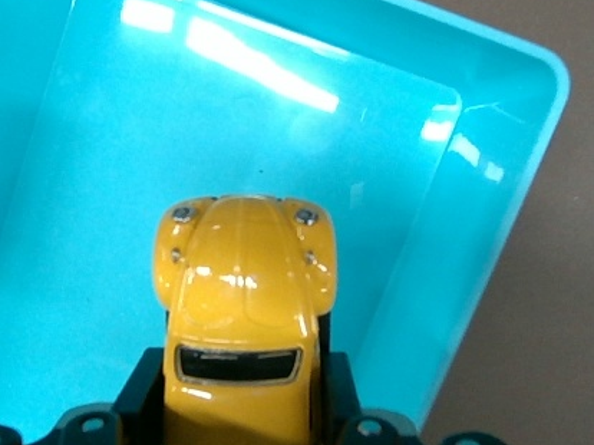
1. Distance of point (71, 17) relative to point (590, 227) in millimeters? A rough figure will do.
311
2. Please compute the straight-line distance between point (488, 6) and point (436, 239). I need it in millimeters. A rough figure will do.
128
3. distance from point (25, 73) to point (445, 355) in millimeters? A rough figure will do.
249
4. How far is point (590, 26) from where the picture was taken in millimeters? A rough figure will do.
291
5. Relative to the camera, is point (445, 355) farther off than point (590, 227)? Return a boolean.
False
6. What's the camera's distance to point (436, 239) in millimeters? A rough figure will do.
271
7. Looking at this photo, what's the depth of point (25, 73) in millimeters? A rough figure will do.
285
